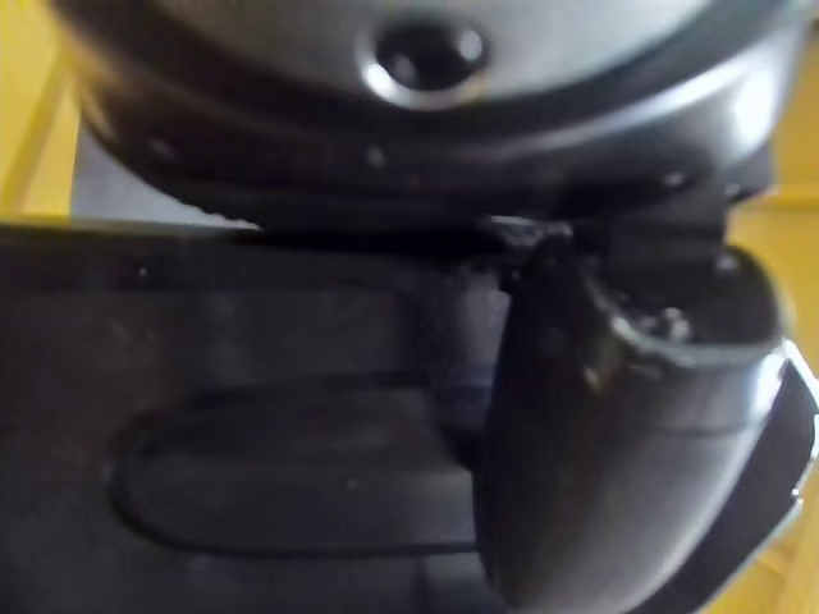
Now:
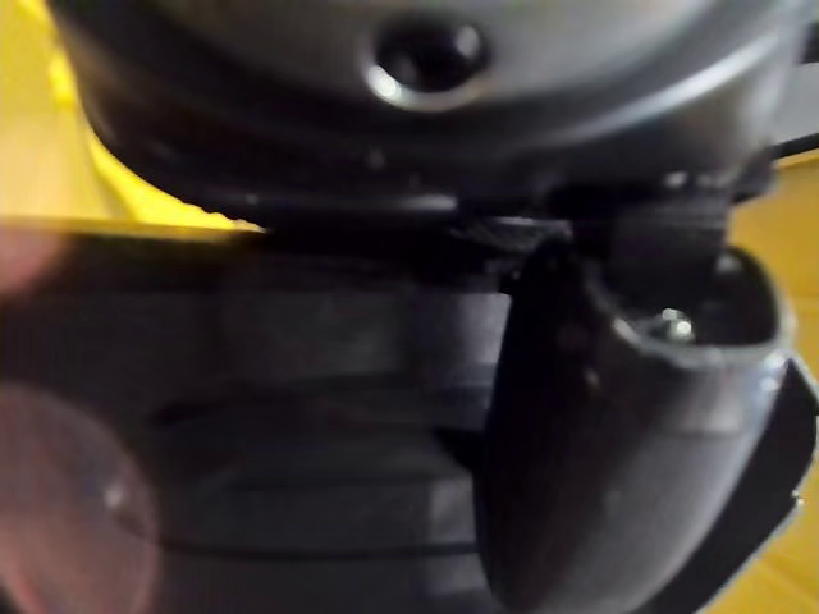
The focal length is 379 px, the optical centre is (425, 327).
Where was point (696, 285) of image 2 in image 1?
on the gripper
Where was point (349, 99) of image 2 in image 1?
on the gripper
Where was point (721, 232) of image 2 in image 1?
on the gripper
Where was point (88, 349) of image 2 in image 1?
moved
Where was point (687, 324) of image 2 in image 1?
moved
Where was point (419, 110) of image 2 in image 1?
moved
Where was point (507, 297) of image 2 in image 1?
moved
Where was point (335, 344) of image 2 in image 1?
moved
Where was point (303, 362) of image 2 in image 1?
moved
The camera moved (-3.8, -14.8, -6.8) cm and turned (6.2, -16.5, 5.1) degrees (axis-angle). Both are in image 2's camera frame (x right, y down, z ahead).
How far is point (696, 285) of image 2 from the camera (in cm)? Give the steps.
Same point in image 1: it moves with the camera, so can't triangulate
Depth ≈ 5.3 cm
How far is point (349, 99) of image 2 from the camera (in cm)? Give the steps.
Same point in image 1: it moves with the camera, so can't triangulate
Depth ≈ 4.2 cm
